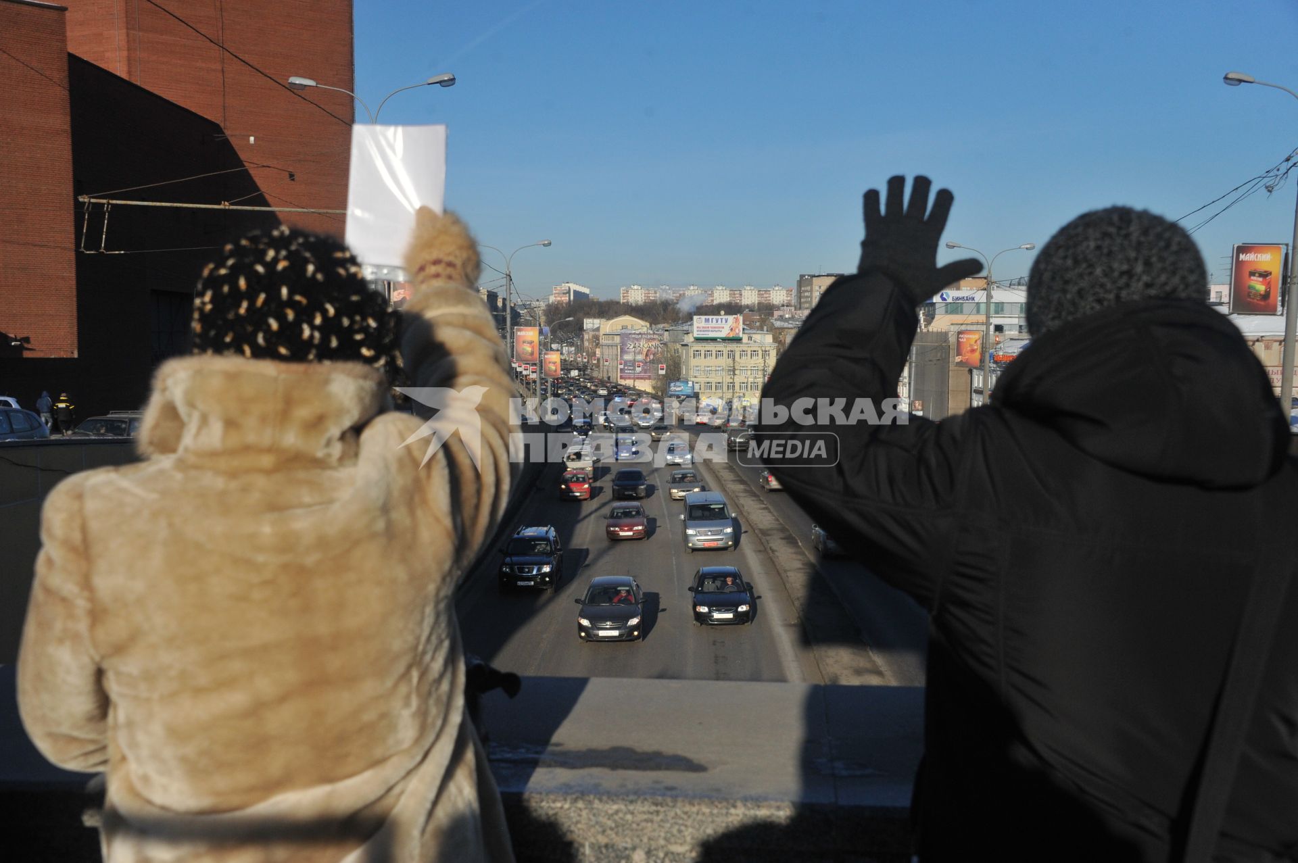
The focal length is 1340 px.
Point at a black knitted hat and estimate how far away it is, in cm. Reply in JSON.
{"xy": [292, 304], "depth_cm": 163.9}
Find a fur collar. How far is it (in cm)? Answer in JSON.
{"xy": [259, 409], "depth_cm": 157.9}
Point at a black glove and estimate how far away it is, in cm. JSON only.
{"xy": [910, 240], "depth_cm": 154.7}
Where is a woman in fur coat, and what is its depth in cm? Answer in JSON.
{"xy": [283, 572], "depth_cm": 155.0}
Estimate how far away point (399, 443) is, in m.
1.636
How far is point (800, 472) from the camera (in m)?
1.478
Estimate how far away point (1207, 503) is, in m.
1.328
